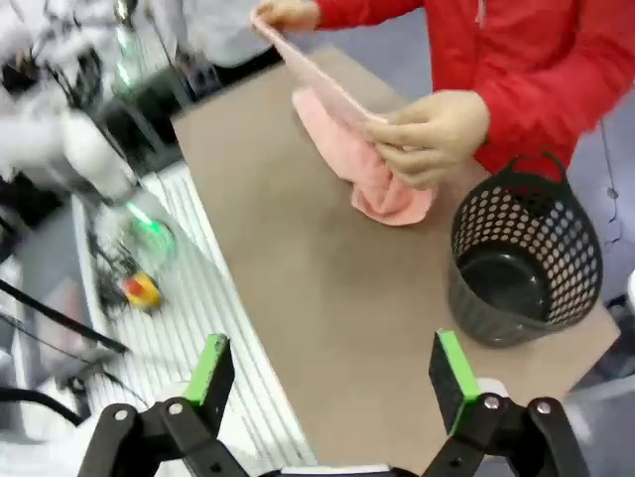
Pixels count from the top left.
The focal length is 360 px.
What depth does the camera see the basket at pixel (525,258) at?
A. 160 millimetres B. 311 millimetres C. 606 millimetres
C
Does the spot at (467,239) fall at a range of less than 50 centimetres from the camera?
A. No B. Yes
A
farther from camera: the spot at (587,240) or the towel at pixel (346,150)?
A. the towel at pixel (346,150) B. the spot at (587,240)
A
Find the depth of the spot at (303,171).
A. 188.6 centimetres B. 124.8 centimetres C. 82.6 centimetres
C
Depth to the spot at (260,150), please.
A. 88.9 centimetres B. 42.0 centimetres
A
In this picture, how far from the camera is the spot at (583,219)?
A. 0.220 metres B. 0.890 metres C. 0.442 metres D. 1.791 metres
C
